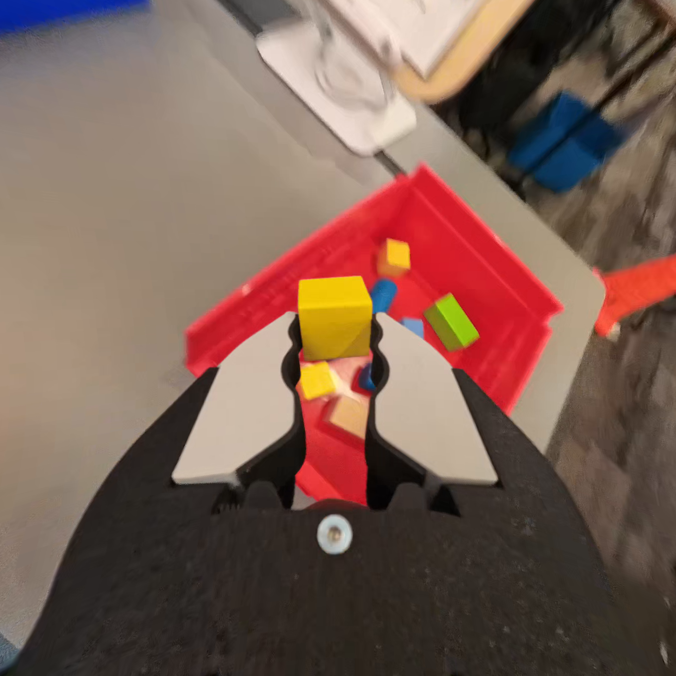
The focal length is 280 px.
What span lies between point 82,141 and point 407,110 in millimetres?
452

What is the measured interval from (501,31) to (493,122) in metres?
1.42

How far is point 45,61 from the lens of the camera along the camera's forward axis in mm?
306

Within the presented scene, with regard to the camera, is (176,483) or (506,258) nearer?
(176,483)

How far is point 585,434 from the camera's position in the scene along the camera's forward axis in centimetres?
129.6

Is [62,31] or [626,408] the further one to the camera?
[626,408]

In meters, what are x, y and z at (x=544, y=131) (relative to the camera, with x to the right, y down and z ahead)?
(1.088, -1.092, 1.497)

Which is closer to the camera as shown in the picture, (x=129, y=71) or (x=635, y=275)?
(x=129, y=71)

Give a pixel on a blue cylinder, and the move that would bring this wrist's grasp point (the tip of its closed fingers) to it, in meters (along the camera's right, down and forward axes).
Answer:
[382,295], offset (0.051, -0.038, 0.174)

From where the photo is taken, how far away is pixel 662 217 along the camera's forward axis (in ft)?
6.90

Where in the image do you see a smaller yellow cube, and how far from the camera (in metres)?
(316,381), 0.266 metres

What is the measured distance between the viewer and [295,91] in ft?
1.32

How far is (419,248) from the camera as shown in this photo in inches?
13.98

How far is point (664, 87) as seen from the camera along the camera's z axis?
2.86 metres

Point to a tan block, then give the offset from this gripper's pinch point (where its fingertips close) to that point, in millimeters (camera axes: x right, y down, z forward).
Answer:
[348,416], offset (10, 84, 123)

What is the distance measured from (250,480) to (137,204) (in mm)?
342

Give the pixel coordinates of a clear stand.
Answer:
[340,92]

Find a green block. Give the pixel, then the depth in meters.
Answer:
(451, 327), 0.332 meters

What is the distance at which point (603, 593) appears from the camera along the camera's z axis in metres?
0.05

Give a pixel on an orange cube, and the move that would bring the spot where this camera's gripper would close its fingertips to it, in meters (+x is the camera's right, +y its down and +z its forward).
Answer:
(394, 256), offset (0.067, -0.087, 0.193)

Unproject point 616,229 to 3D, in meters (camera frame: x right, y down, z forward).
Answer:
(1.833, -0.712, 1.866)

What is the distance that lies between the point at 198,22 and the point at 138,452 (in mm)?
579

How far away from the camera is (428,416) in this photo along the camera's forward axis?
0.08 metres
